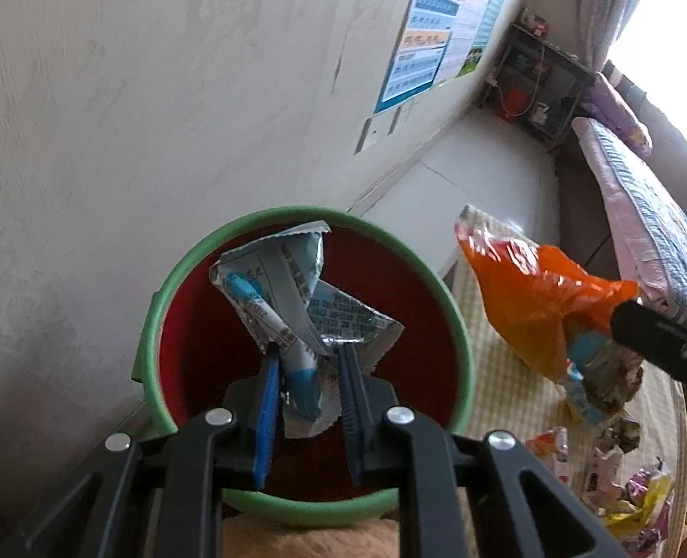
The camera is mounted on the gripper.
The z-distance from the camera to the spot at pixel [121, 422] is 45 centimeters.
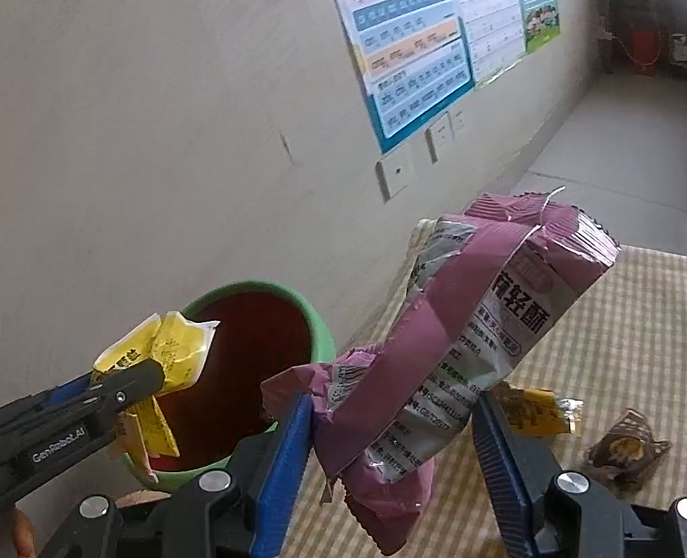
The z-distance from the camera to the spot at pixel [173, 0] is 42 centimeters.
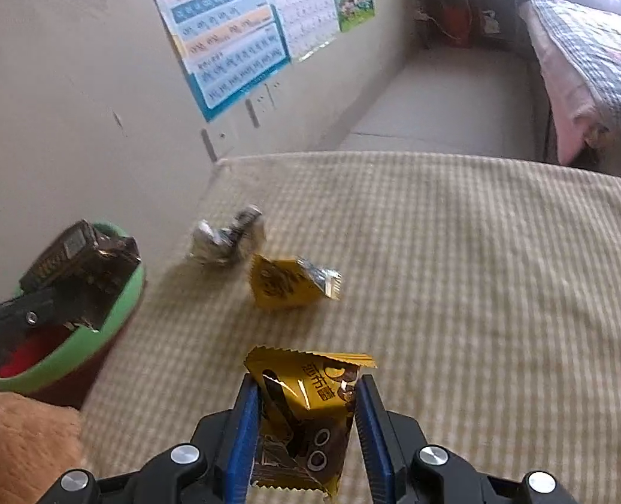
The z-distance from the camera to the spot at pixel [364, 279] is 30 centimeters.
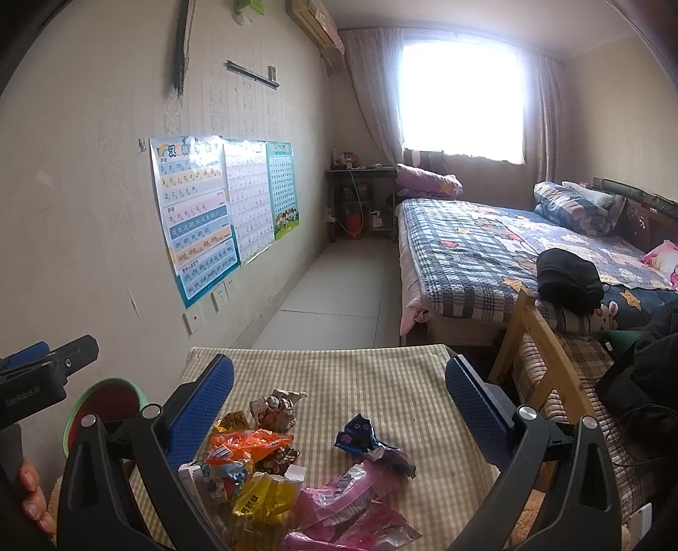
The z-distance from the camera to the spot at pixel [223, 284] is 102 centimeters.
